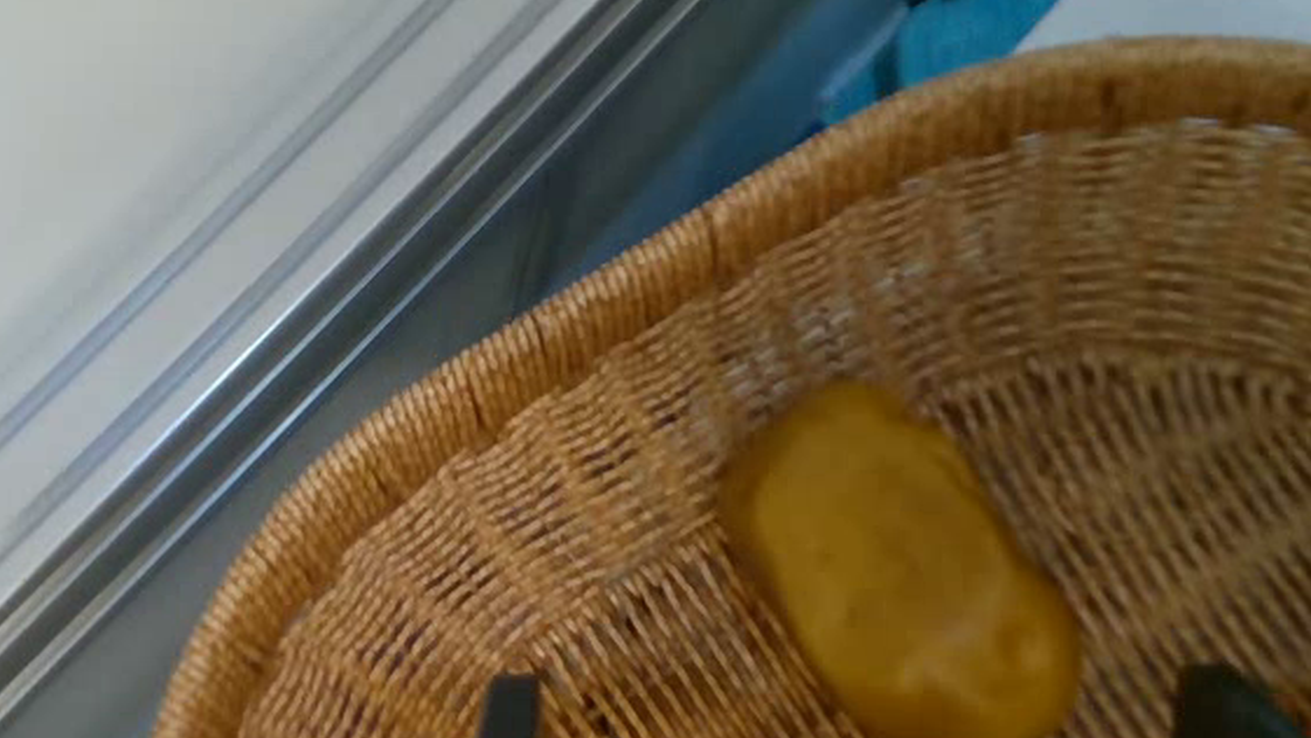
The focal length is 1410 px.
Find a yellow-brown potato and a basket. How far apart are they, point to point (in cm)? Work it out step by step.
Yellow-brown potato: pixel (900, 573), depth ~ 31.2 cm
Basket: pixel (538, 365), depth ~ 31.8 cm
Difference in the image plane ~ 9.3 cm
Depth difference = 31.8 - 31.2 = 0.6 cm
Straight-line distance = sqrt(difference in the image plane**2 + depth difference**2) = sqrt(9.3**2 + 0.6**2) = 9.3 cm
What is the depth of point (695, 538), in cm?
35.6
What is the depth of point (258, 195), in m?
0.460
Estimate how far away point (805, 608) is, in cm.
31.9
